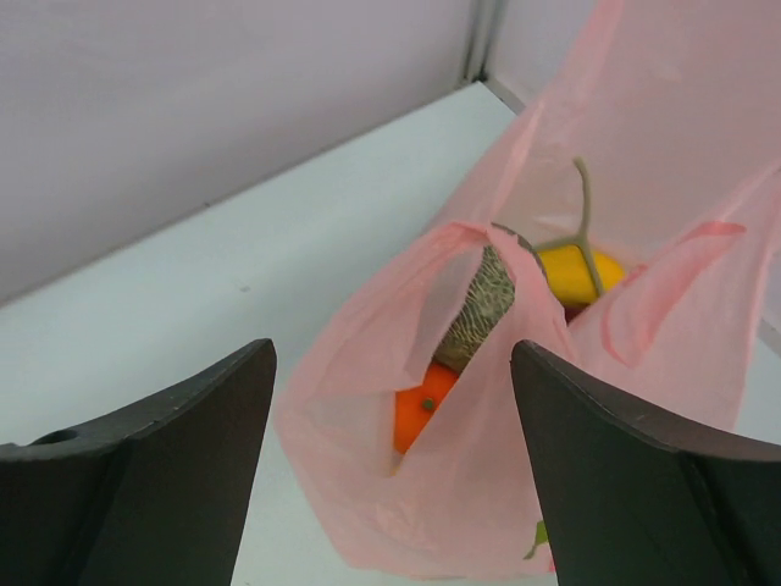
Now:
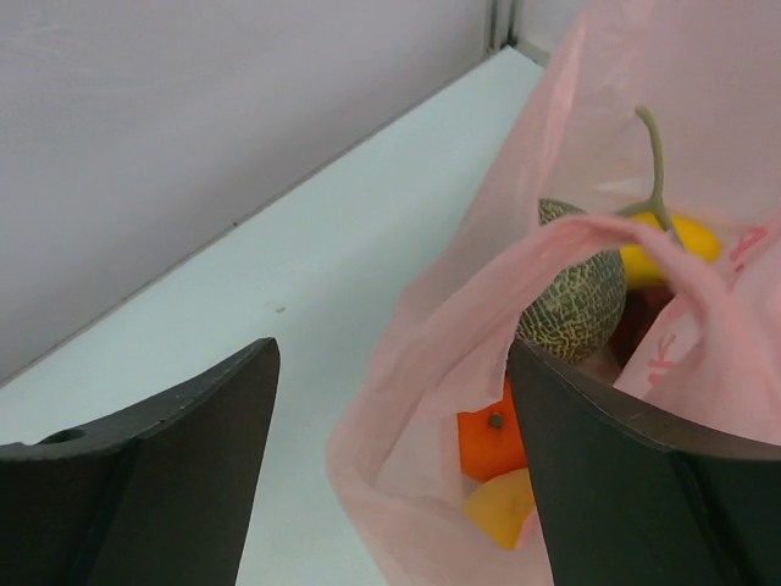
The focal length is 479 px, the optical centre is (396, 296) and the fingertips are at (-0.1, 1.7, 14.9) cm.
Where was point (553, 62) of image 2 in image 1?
[515, 122]
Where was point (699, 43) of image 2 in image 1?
[629, 117]
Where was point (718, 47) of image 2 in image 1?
[643, 122]
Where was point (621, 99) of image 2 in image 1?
[564, 153]
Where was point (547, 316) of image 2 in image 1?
[480, 320]
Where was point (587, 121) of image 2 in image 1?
[536, 168]
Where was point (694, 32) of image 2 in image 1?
[626, 108]
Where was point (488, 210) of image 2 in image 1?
[443, 227]
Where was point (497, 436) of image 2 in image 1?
[427, 418]
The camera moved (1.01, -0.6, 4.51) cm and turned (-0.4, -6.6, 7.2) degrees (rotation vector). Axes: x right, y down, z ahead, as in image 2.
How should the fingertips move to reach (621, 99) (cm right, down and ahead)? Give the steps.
In image 1: (564, 153)
Lens distortion: small, but there's too little parallax to triangulate reliably
Estimated depth ≈ 28.2 cm
Right of the camera ≈ 13.5 cm
Down from the camera ≈ -11.7 cm
From the fingertips = (right, down, depth) − fingertips = (13.5, -11.7, 28.2) − (-0.1, 1.7, 14.9) = (13.6, -13.4, 13.3) cm
Between the fingers? no
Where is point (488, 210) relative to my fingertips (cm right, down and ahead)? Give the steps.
In image 1: (443, 227)
Lens distortion: small
Corrected for the turn = (443, 227) rotated by (0.4, 6.6, -7.2) degrees = (490, 213)
Parallax in y = 213 − 210 = 3 px, too small to triangulate
Estimated depth ≈ 25.2 cm
Right of the camera = (x − centre x) × depth ÷ focal length = (488 − 396) × 25.2 ÷ 479 = 4.8 cm
Down from the camera = (y − centre y) × depth ÷ focal length = (210 − 296) × 25.2 ÷ 479 = -4.5 cm
From the fingertips = (right, down, depth) − fingertips = (4.8, -4.5, 25.2) − (-0.1, 1.7, 14.9) = (4.9, -6.2, 10.3) cm
Between the fingers? no
